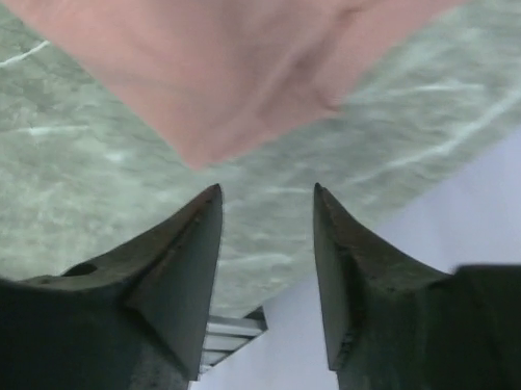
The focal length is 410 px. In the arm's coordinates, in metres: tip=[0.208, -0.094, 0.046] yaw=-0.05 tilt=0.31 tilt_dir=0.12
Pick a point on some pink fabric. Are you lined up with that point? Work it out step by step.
Pink fabric: pixel (232, 15)
Where the gripper would land: (238, 114)
Gap right in the picture ≈ 0.002 m
Gap up in the picture ≈ 0.048 m
Picture right, in the arm's axes = (cos(yaw), sin(yaw)) = (cos(-0.05), sin(-0.05)) = (0.999, -0.050)
Picture up, in the arm's axes = (-sin(yaw), cos(yaw)) = (0.050, 0.999)
Move = gap right × picture right + gap up × picture up = 0.002 × (0.999, -0.050) + 0.048 × (0.050, 0.999) = (0.004, 0.048) m
Goal = tip + move = (0.208, -0.094) + (0.004, 0.048) = (0.212, -0.046) m
Distance to move = √(0.004² + 0.048²) = 0.048 m
Lined up (within 0.02 m)? 0.048 ≥ 0.02, so no
